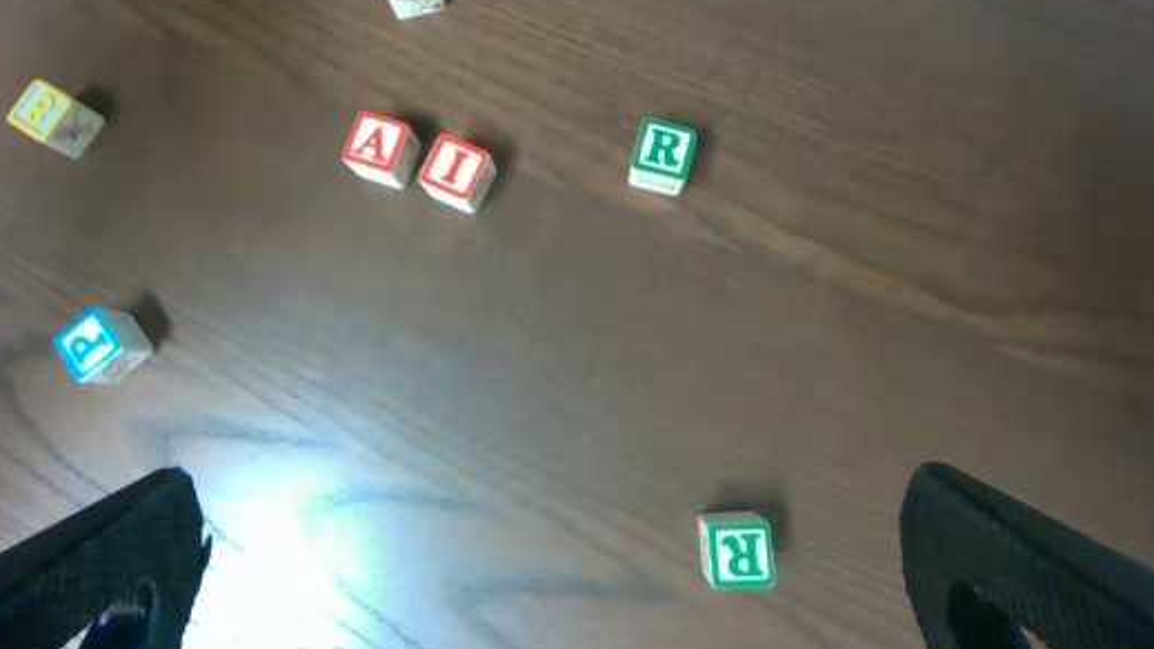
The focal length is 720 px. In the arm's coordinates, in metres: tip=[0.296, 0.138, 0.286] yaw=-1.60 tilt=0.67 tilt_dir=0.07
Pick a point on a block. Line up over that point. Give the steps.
Block: pixel (50, 116)
Where the gripper would land: (584, 454)
Offset right in the image ≈ -0.304 m
Offset up in the image ≈ 0.183 m
Image right, in the arm's axes = (cos(yaw), sin(yaw)) = (cos(-1.60), sin(-1.60)) = (-0.029, -1.000)
Image up, in the arm's axes = (-sin(yaw), cos(yaw)) = (1.000, -0.029)
Move = offset right × image right + offset up × image up = -0.304 × (-0.029, -1.000) + 0.183 × (1.000, -0.029) = (0.192, 0.299) m
Goal = tip + move = (0.296, 0.138) + (0.192, 0.299) = (0.488, 0.437) m
Distance to move = √(0.192² + 0.299²) = 0.355 m
Already lined up (within 0.02 m)? 0.355 ≥ 0.02, so no
